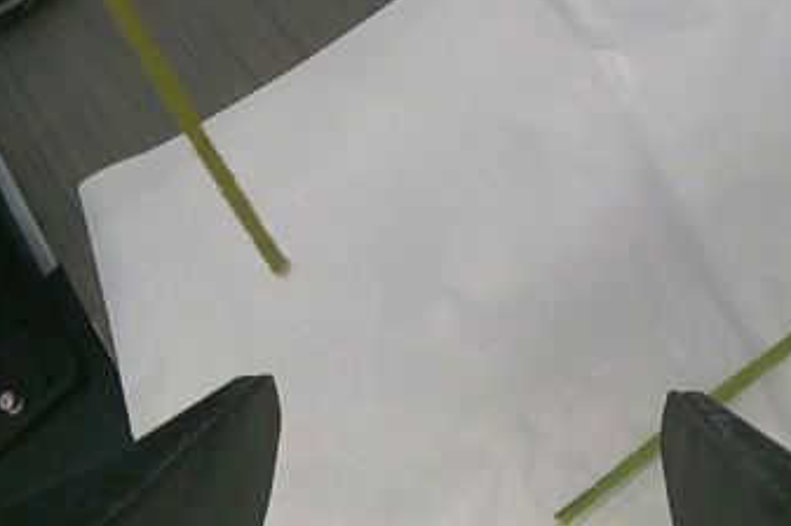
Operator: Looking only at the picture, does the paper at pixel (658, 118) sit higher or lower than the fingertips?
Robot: higher
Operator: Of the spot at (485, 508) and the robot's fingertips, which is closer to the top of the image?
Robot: the robot's fingertips
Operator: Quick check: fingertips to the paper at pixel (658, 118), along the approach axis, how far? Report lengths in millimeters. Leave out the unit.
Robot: 210
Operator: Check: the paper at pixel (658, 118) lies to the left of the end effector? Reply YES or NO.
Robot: NO
